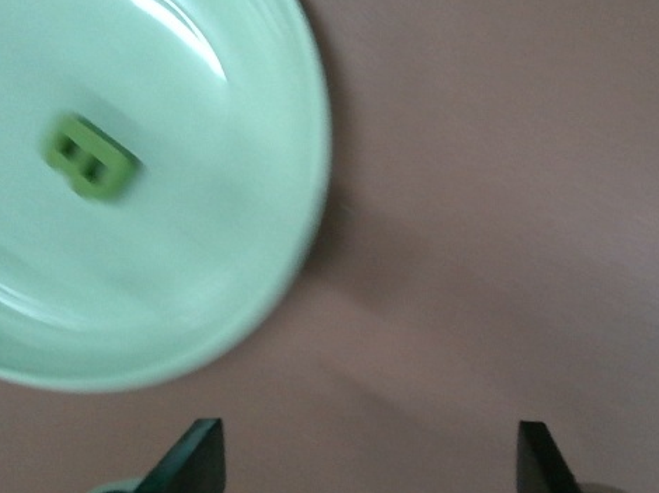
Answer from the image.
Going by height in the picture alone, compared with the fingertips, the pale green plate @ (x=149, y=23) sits higher.
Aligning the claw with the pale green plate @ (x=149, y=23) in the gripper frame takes 8 centimeters to the left and 14 centimeters up.
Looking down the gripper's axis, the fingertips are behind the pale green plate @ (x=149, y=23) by 5 centimeters.
